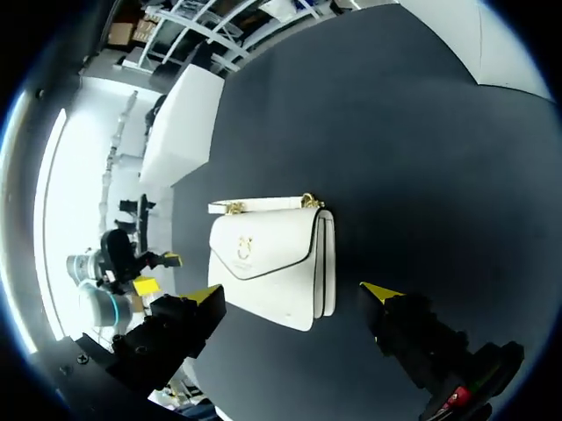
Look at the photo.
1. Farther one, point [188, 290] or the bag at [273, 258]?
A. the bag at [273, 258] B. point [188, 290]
B
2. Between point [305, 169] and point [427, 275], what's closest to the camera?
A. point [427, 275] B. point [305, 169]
A
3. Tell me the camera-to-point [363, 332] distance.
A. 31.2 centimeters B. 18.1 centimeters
B
